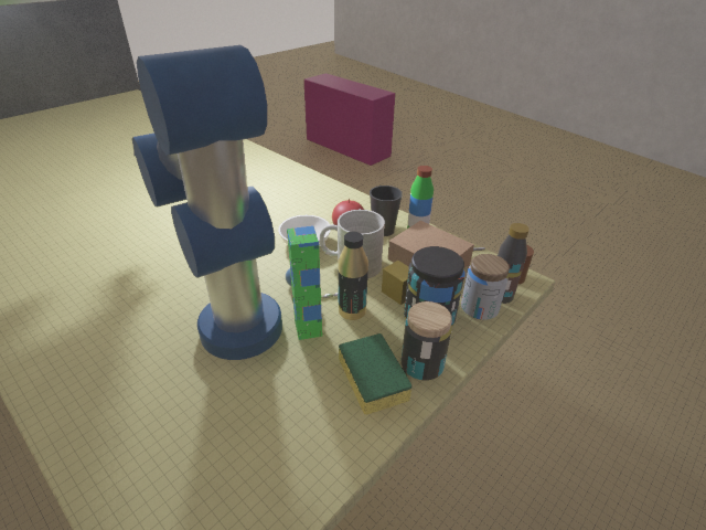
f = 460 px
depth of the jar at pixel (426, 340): 24.9 inches.
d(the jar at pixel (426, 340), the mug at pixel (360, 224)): 13.3 inches.
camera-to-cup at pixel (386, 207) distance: 37.1 inches.
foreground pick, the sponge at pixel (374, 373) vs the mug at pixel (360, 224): The sponge.
